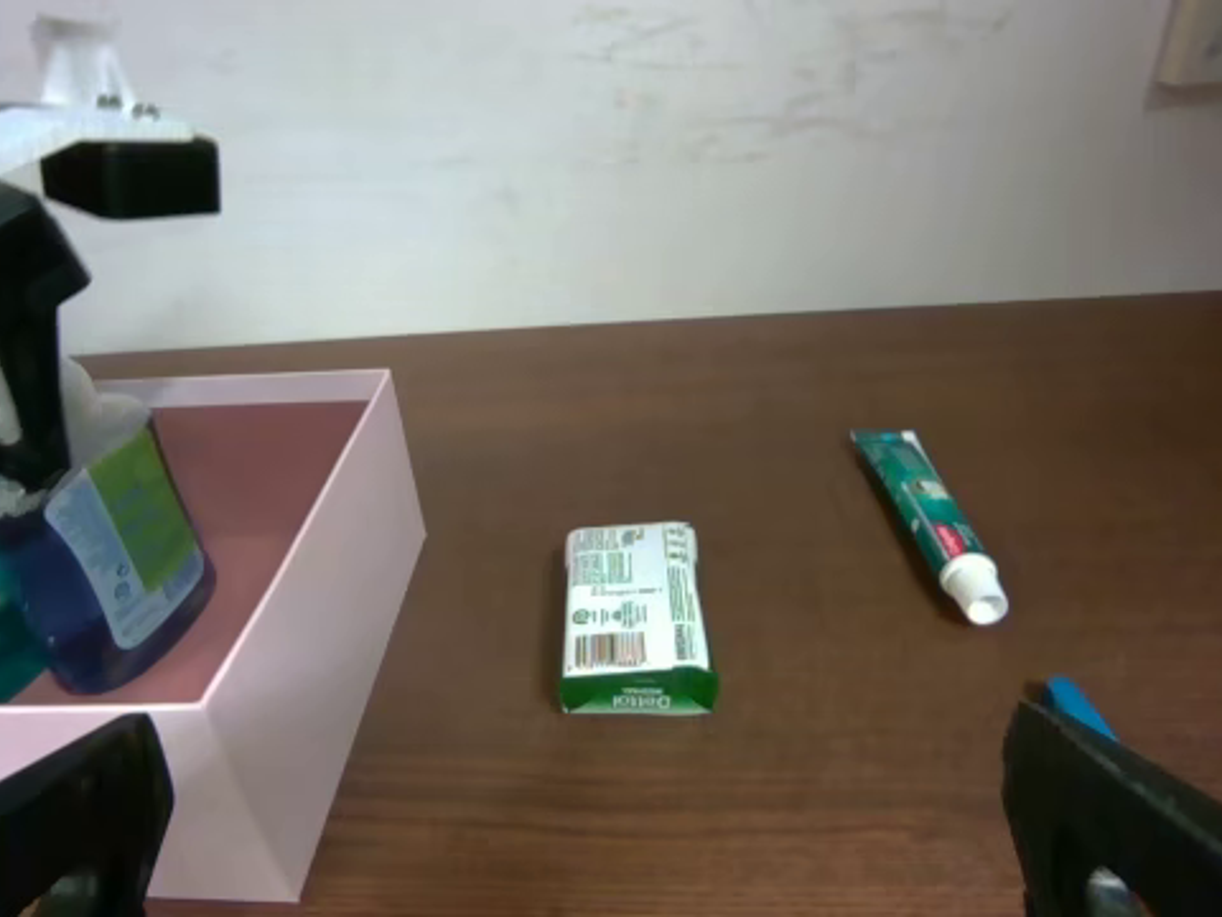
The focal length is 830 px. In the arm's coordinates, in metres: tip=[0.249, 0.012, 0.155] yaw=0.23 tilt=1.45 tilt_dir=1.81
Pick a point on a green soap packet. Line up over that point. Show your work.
Green soap packet: pixel (635, 671)
Going straight down, the gripper lands: below the image
Offset right in the image ≈ 0.015 m
Offset up in the image ≈ 0.146 m
Image right, in the arm's axes = (cos(yaw), sin(yaw)) = (cos(0.23), sin(0.23)) = (0.974, 0.228)
Image up, in the arm's axes = (-sin(yaw), cos(yaw)) = (-0.228, 0.974)
Move = offset right · image right + offset up · image up = 0.015 · (0.974, 0.228) + 0.146 · (-0.228, 0.974) = (-0.019, 0.146) m
Target = tip + move = (0.249, 0.012) + (-0.019, 0.146) = (0.230, 0.158) m
Length of the move = √((-0.019)² + 0.146²) = 0.147 m
Lined up before moving (within 0.02 m)? 0.147 ≥ 0.02, so no
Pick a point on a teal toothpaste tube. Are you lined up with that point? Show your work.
Teal toothpaste tube: pixel (889, 447)
Going straight down, the gripper lands: below the image
Offset right in the image ≈ 0.154 m
Offset up in the image ≈ 0.298 m
Image right, in the arm's axes = (cos(yaw), sin(yaw)) = (cos(0.23), sin(0.23)) = (0.974, 0.228)
Image up, in the arm's axes = (-sin(yaw), cos(yaw)) = (-0.228, 0.974)
Move = offset right · image right + offset up · image up = 0.154 · (0.974, 0.228) + 0.298 · (-0.228, 0.974) = (0.082, 0.325) m
Target = tip + move = (0.249, 0.012) + (0.082, 0.325) = (0.331, 0.337) m
Length of the move = √(0.082² + 0.325²) = 0.335 m
Lined up (within 0.02 m)? 0.335 ≥ 0.02, so no
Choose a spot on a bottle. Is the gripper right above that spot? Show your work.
Bottle: pixel (92, 536)
Going straight down, the gripper lands: below the image
Offset right in the image ≈ -0.188 m
Offset up in the image ≈ 0.188 m
Image right, in the arm's axes = (cos(yaw), sin(yaw)) = (cos(0.23), sin(0.23)) = (0.974, 0.228)
Image up, in the arm's axes = (-sin(yaw), cos(yaw)) = (-0.228, 0.974)
Move = offset right · image right + offset up · image up = -0.188 · (0.974, 0.228) + 0.188 · (-0.228, 0.974) = (-0.226, 0.140) m
Target = tip + move = (0.249, 0.012) + (-0.226, 0.140) = (0.023, 0.152) m
Length of the move = √((-0.226)² + 0.140²) = 0.266 m
Lined up (within 0.02 m)? 0.266 ≥ 0.02, so no
